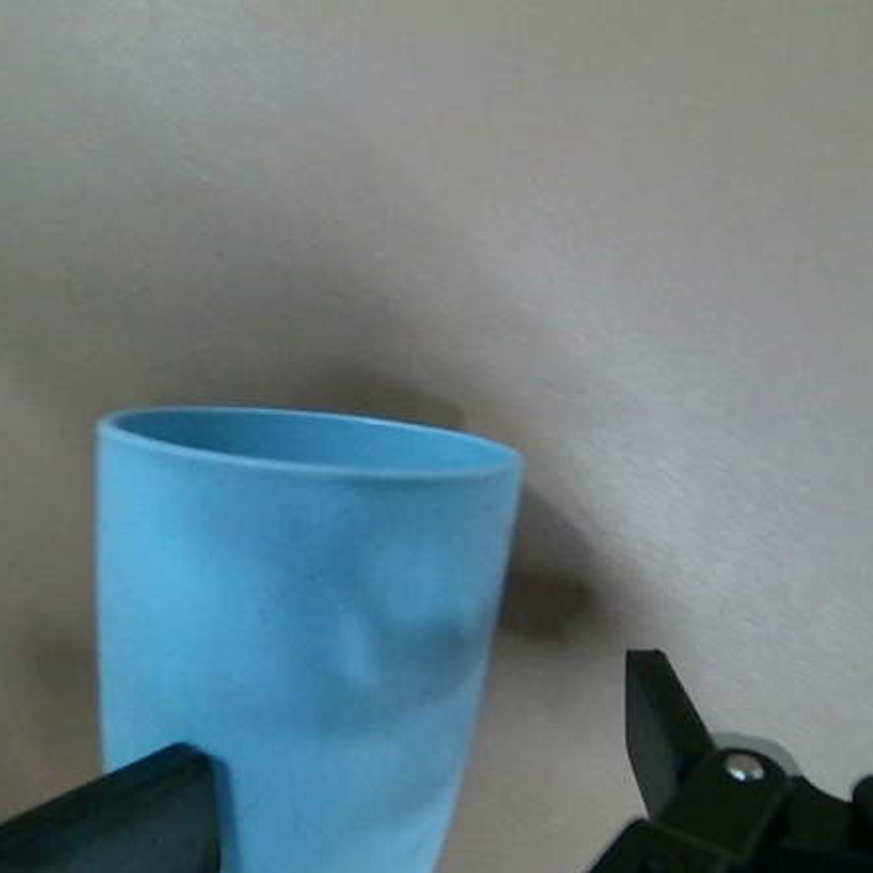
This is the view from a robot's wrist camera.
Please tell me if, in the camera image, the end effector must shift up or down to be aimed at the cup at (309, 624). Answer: Up, in the camera frame.
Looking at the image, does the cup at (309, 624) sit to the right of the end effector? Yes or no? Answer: no
